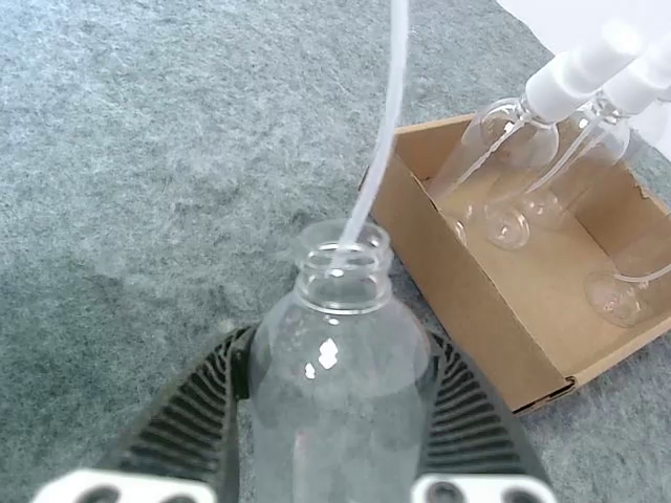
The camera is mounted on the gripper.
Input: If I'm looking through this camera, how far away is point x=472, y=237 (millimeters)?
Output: 298 millimeters from the camera.
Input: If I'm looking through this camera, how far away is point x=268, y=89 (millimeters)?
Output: 319 millimeters from the camera.
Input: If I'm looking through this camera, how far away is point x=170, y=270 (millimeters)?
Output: 230 millimeters from the camera.
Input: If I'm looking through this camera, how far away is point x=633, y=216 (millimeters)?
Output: 305 millimeters from the camera.
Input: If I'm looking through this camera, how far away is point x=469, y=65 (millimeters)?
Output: 410 millimeters from the camera.
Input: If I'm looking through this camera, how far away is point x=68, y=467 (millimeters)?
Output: 176 millimeters from the camera.
